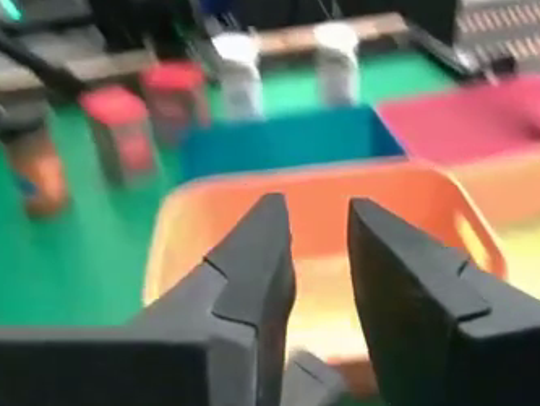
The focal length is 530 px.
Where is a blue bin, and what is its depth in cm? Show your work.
Pixel: (339, 133)
Opposite edges: (181, 154), (387, 129)
Apparent span = sqrt((387 - 181)**2 + (154 - 129)**2) = 208 px
Physical span ~ 19.7 cm
Distance from the camera = focal length * physical span / apparent span = 530 * 19.7 / 208 = 50.2 cm
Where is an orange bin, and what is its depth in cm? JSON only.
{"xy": [404, 185], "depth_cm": 39.0}
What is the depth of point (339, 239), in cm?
40.7
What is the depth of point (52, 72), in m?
0.735
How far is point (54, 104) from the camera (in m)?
0.743
